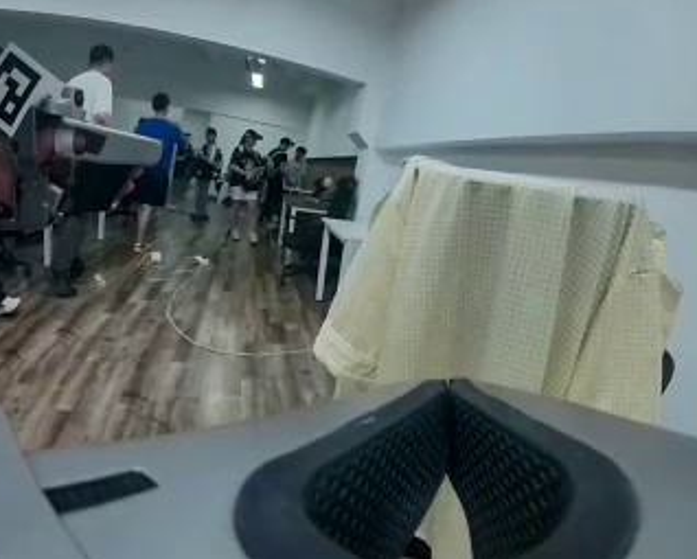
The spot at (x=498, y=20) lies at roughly 1.370 m from the camera.
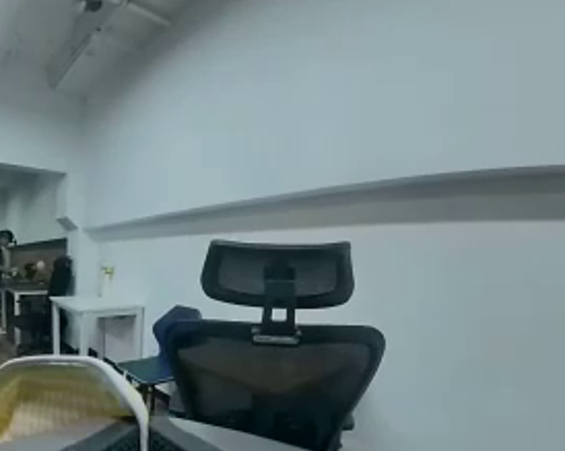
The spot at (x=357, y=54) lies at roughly 1.442 m from the camera.
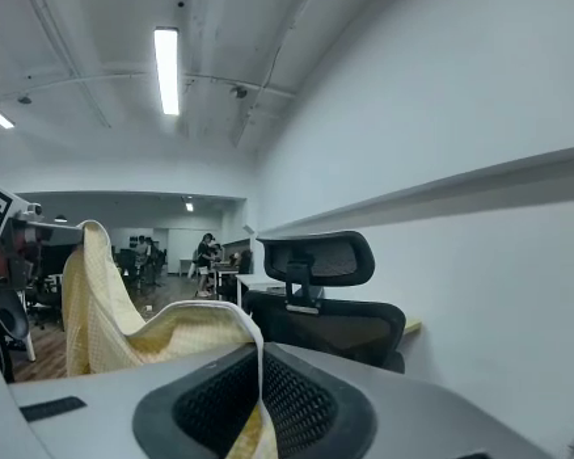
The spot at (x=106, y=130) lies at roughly 2.664 m from the camera.
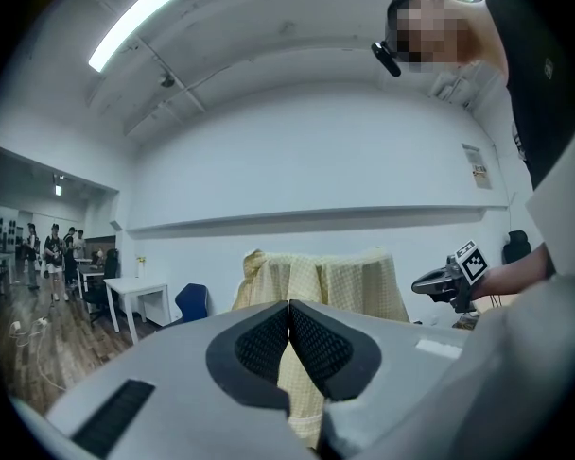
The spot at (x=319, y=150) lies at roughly 1.129 m from the camera.
